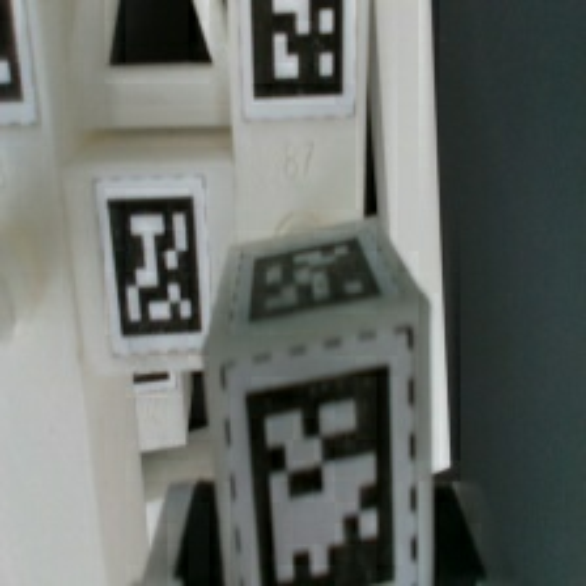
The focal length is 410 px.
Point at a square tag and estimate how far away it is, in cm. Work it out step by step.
Location: (153, 234)
Edges: (104, 268), (209, 262)
Apparent span = √((209 − 104)² + (268 − 262)²) = 105 px
Actual span ≈ 2.5 cm
Distance from the camera = focal length × actual span / apparent span = 410 × 2.5 / 105 = 9.8 cm
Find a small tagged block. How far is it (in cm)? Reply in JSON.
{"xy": [17, 95], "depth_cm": 9.1}
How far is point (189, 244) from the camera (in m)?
0.100
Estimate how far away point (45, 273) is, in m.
0.099
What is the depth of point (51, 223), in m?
0.097
